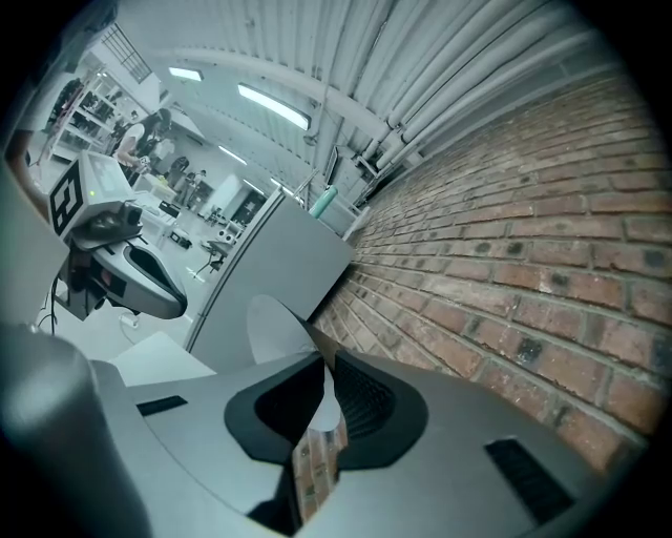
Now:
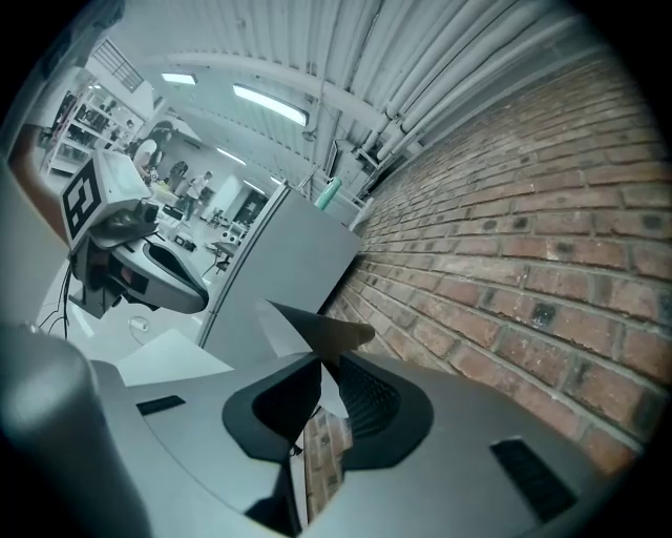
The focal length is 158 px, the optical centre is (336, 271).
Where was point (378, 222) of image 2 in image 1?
[373, 232]
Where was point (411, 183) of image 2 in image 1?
[407, 195]
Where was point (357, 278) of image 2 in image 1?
[348, 289]
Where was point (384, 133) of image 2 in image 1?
[385, 142]
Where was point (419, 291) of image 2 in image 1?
[406, 310]
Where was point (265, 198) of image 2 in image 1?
[263, 198]
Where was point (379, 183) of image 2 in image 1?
[377, 191]
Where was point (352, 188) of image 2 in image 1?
[350, 195]
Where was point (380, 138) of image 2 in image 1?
[381, 146]
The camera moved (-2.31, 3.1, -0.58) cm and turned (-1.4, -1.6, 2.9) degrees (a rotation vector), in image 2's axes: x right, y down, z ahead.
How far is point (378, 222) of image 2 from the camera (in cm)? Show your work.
Match in image 1: (373, 232)
Lens distortion: small
With the camera's turn undone = (373, 232) rotated by (1.4, 1.6, -2.9) degrees = (376, 226)
Parallax in y = 226 − 222 = 4 px, too small to triangulate
Depth by eye ≈ 108.1 cm
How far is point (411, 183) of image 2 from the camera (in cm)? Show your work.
Match in image 1: (407, 195)
Lens distortion: too large to triangulate
Depth by eye ≈ 92.3 cm
